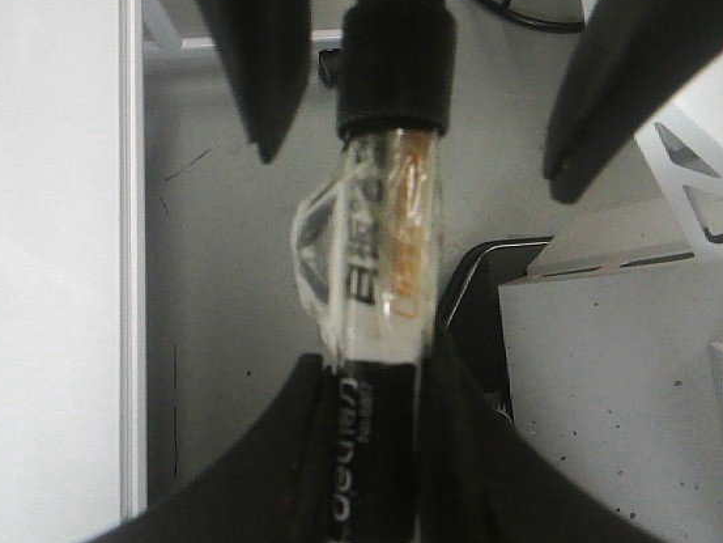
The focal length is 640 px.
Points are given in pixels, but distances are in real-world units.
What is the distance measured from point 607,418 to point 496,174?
0.57 metres

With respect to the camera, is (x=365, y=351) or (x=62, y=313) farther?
(x=62, y=313)

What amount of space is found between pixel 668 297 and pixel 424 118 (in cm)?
51.1

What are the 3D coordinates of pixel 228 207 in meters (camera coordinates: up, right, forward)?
(0.109, -0.227, 1.096)

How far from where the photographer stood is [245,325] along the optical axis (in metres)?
1.06

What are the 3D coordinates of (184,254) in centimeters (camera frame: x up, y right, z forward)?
(2.9, -29.4, 108.1)

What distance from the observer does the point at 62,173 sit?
1.184 feet

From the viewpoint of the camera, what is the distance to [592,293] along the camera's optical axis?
65.7 cm

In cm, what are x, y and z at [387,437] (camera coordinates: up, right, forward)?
(-2.7, 0.4, 10.6)

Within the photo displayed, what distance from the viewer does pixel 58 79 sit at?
1.204 feet

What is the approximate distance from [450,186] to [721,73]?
0.73 m

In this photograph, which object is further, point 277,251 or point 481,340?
point 277,251

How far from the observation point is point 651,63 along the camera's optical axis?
0.09 metres

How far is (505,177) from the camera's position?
3.647 feet

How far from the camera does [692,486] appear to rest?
53.1 cm

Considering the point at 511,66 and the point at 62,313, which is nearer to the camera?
the point at 62,313

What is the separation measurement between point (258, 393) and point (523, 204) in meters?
0.55

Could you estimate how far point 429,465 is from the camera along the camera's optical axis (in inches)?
3.92

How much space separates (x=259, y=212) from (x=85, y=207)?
72.8cm

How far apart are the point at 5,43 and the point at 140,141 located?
0.290ft

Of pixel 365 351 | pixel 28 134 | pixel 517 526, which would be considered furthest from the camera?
pixel 28 134

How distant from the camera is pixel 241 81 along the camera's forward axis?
0.10 metres

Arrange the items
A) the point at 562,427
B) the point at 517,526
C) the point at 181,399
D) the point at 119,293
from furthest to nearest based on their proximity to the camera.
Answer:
the point at 181,399, the point at 562,427, the point at 119,293, the point at 517,526
